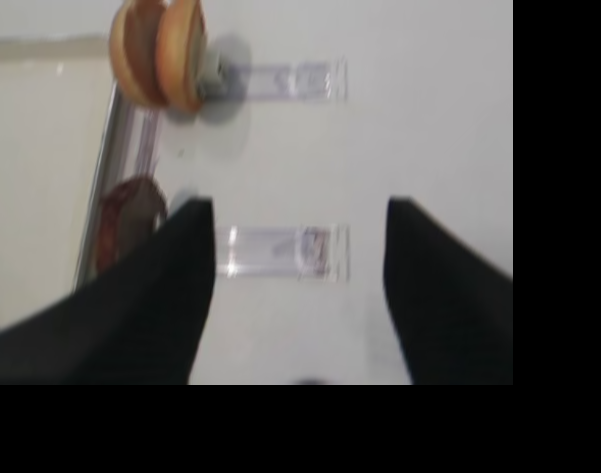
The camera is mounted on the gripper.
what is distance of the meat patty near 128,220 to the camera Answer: 32.1 cm
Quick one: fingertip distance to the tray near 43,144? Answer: 38.8 cm
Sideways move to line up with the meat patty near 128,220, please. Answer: 10.9 cm left
